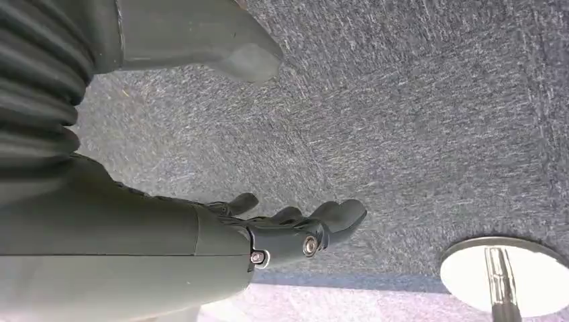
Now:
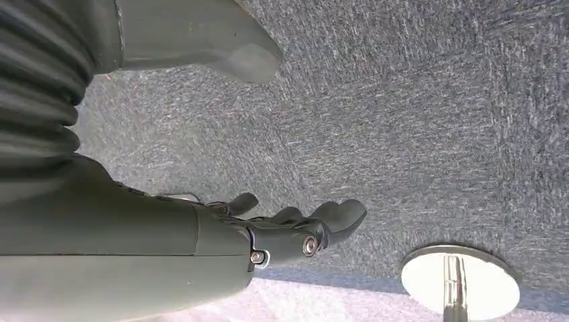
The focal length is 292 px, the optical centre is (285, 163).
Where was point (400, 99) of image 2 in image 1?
[425, 85]
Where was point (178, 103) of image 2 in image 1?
[195, 113]
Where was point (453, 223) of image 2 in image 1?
[493, 212]
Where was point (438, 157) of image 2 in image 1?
[471, 143]
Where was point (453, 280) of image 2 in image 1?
[499, 275]
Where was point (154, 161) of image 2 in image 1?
[176, 174]
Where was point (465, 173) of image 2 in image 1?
[503, 157]
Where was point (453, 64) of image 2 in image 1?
[481, 40]
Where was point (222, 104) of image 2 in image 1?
[239, 110]
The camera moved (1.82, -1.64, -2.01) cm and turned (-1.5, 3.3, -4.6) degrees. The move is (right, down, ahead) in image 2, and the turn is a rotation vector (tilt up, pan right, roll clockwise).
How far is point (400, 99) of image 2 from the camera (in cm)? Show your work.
In image 1: (425, 85)
Lens distortion: small
With the camera's turn undone = (425, 85) rotated by (1.5, -3.3, 4.6) degrees = (412, 90)
Disparity in x = 412 - 400 = 12 px
Pixels from centre = 412 - 285 = 127 px
Depth = (focal length × move right - pixels from centre × move ahead) / disparity = (292 × 1.82 - 127 × (-2.01)) / 12 = (531.44 - (-255.27)) / 12 = 786.71 / 12 = 65.6 cm
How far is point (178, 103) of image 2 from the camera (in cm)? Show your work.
In image 1: (195, 113)
Lens distortion: small
With the camera's turn undone = (195, 113) rotated by (1.5, -3.3, 4.6) degrees = (180, 96)
Disparity in y = 96 - 103 = -7 px, too small to triangulate
Estimated depth ≈ 93.3 cm
